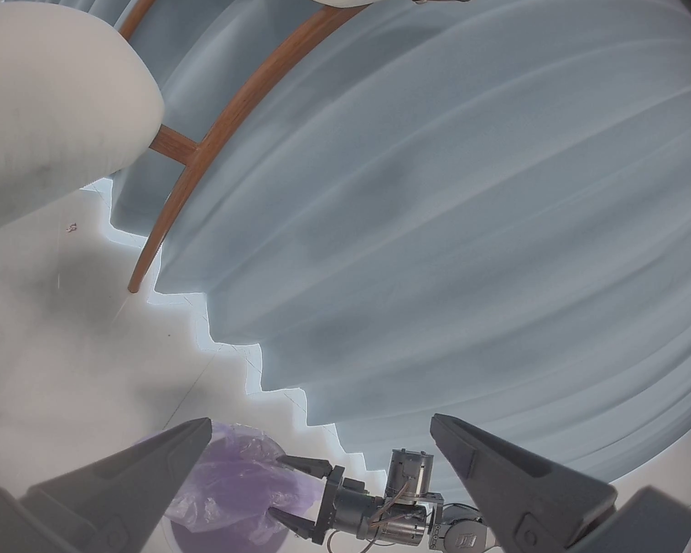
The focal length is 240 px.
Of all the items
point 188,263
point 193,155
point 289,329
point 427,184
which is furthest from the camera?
point 289,329

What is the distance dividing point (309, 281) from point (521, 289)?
35.9 cm

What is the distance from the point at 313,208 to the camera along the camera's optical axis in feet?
1.249

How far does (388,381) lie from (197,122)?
681 millimetres

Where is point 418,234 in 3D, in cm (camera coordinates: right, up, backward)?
(12.2, 7.1, -39.5)

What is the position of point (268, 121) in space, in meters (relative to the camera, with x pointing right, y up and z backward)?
(-0.108, 0.236, -0.314)

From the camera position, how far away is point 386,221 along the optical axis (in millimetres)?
340

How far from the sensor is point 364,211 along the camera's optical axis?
0.352 m

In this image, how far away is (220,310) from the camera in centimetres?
50.0

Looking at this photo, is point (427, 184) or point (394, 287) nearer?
point (427, 184)

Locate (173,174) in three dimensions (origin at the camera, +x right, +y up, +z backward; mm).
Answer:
(-355, 226, -408)

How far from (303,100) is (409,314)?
15.55 inches

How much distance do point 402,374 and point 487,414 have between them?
10.48 inches

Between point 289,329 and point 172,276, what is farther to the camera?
point 289,329

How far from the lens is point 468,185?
305 mm

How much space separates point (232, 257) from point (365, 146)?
0.323 meters

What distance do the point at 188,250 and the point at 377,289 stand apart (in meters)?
0.367

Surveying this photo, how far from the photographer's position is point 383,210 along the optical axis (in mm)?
342

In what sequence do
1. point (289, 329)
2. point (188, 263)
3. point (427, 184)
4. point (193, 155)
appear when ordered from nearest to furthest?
point (193, 155) → point (427, 184) → point (188, 263) → point (289, 329)

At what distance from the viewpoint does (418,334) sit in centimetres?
43.5

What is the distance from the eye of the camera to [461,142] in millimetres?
290

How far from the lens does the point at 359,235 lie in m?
0.355

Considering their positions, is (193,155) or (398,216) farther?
(398,216)
